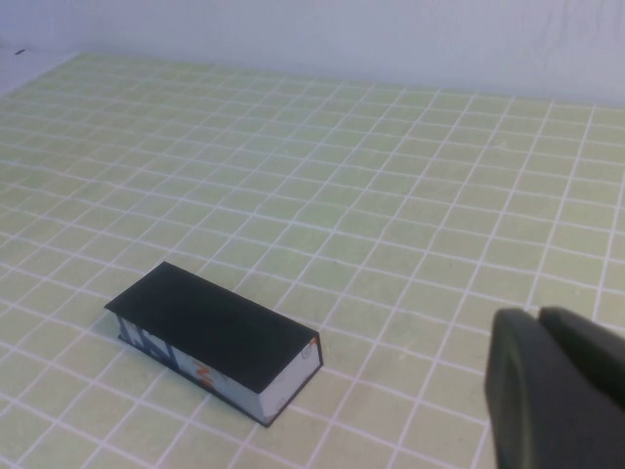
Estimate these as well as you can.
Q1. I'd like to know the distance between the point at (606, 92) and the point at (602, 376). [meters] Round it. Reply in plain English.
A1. The distance is about 0.71 meters.

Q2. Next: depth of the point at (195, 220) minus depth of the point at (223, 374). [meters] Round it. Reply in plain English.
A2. The point at (195, 220) is farther by 0.23 meters.

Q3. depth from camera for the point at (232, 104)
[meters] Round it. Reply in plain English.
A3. Depth: 0.85 meters.

